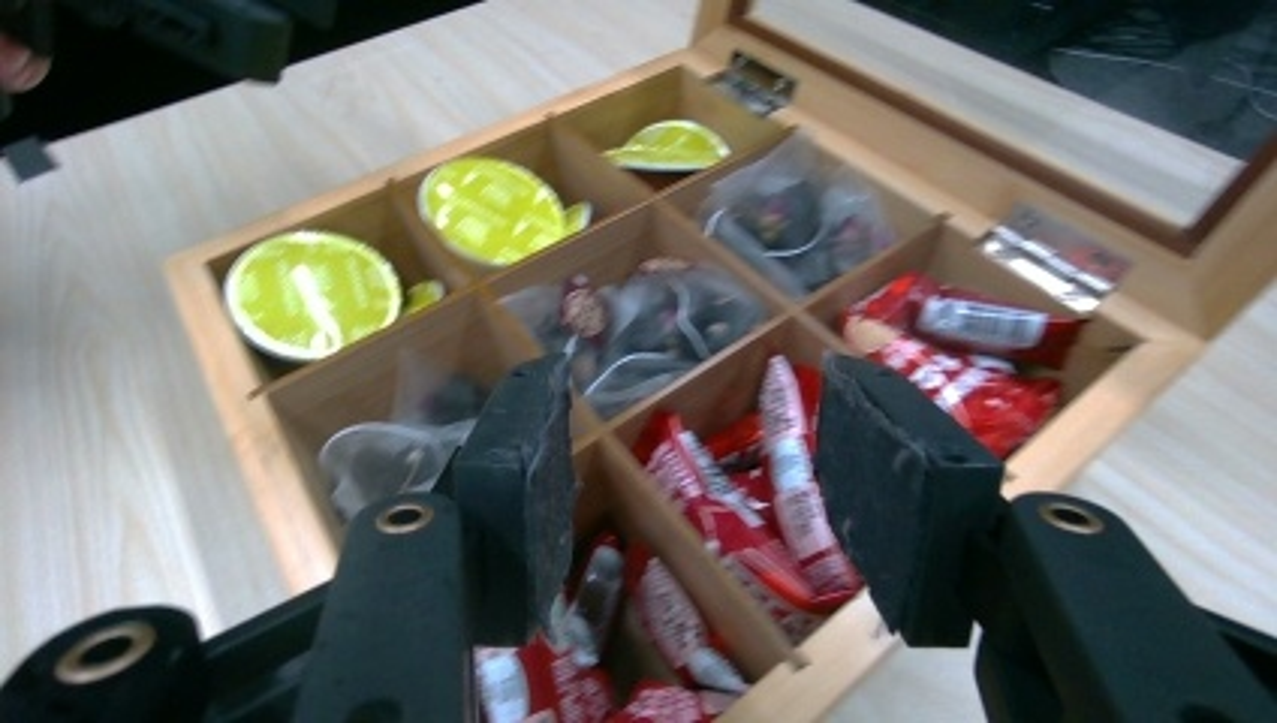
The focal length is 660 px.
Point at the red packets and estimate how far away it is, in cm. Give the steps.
Pixel: (784, 453)
Opposite edges: (764, 381), (838, 608)
Span in the image = √((838 − 764)² + (608 − 381)²) = 239 px
Physical span ≈ 6.1 cm
Depth = focal length × physical span / span in the image = 660 × 6.1 / 239 = 16.8 cm
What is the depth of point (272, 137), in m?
0.401
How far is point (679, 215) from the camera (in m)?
0.223
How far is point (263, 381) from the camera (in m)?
0.194
